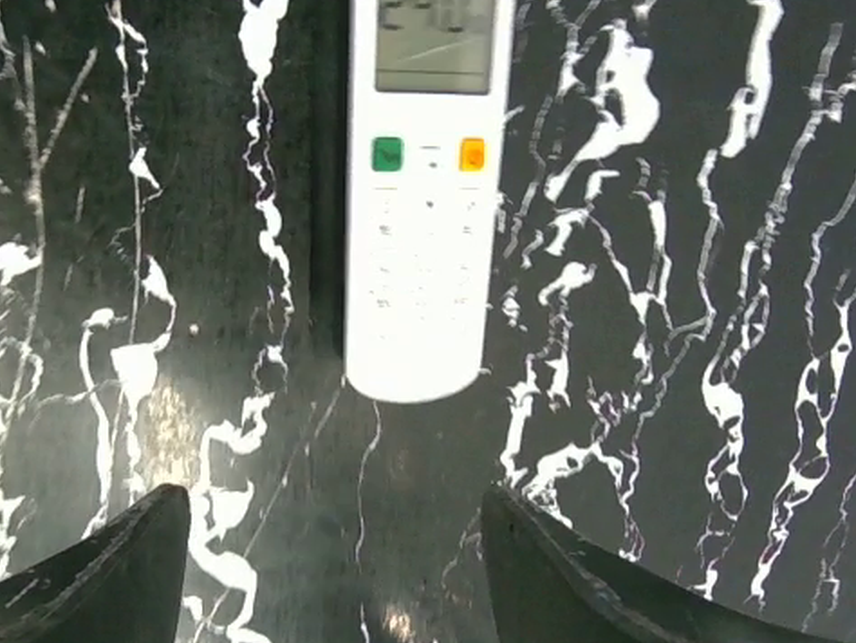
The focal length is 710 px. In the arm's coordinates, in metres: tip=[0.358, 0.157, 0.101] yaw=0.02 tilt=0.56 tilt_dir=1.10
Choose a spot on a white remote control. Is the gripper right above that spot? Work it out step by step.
White remote control: at (430, 31)
Where the gripper would land: (257, 364)
Error right in the image ≈ 0.051 m
Error up in the image ≈ 0.099 m
Image right, in the arm's axes = (cos(yaw), sin(yaw)) = (cos(0.02), sin(0.02)) = (1.000, 0.020)
Image up, in the arm's axes = (-sin(yaw), cos(yaw)) = (-0.020, 1.000)
Move = error right × image right + error up × image up = 0.051 × (1.000, 0.020) + 0.099 × (-0.020, 1.000) = (0.049, 0.100) m
Target = tip + move = (0.358, 0.157) + (0.049, 0.100) = (0.407, 0.257) m
Distance to move = √(0.049² + 0.100²) = 0.111 m
Lined up (within 0.02 m)? 0.111 ≥ 0.02, so no
